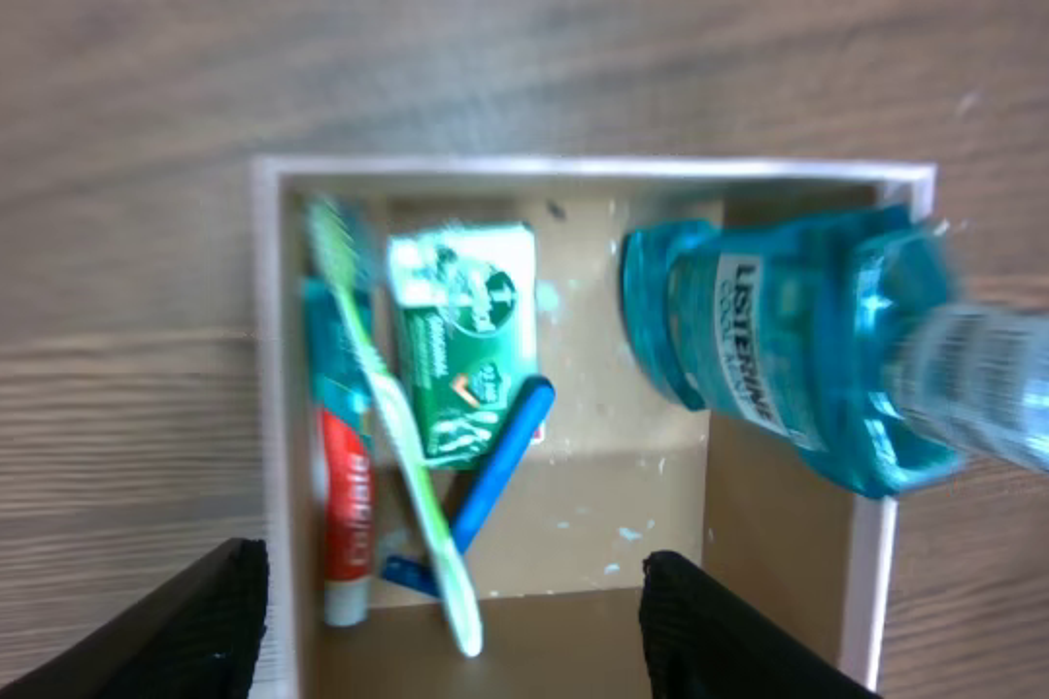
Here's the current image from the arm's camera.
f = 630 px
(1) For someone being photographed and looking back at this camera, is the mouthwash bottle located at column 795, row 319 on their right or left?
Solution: left
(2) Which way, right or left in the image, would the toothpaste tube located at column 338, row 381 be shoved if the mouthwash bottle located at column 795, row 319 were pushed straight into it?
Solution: left
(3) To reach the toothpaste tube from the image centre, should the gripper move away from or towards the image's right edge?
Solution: away from
